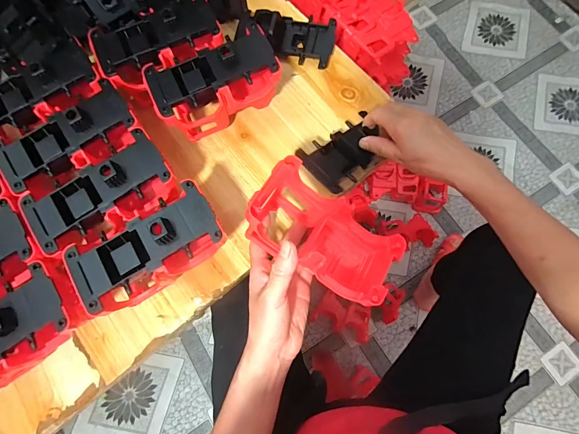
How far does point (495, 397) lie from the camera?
470 mm

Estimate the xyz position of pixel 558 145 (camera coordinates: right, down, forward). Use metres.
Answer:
(0.873, -0.232, 1.061)

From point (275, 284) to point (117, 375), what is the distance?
0.24 metres

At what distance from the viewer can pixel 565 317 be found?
322 millimetres

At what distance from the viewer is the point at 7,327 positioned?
308 mm

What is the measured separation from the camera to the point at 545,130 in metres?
1.09

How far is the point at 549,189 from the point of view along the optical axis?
40.07 inches

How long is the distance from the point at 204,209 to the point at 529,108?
48.15 inches

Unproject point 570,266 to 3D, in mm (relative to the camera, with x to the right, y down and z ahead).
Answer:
(261, 46, 303)

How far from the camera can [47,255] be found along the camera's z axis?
0.34 m

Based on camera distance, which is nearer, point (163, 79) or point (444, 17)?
point (163, 79)

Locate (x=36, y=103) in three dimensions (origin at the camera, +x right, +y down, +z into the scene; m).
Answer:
(-0.299, -0.134, 0.387)

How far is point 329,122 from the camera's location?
46.6 centimetres

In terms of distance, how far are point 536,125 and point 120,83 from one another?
1256mm

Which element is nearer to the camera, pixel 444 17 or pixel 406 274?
pixel 406 274

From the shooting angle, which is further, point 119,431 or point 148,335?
point 119,431

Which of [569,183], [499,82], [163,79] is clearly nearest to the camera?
[163,79]

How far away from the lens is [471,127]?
1.08 meters

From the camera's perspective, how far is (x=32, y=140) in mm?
378

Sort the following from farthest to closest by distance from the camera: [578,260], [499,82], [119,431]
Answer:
[499,82]
[119,431]
[578,260]

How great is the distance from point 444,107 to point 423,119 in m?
0.86

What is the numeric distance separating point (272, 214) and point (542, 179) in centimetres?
101.1

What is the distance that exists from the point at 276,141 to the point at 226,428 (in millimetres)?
346
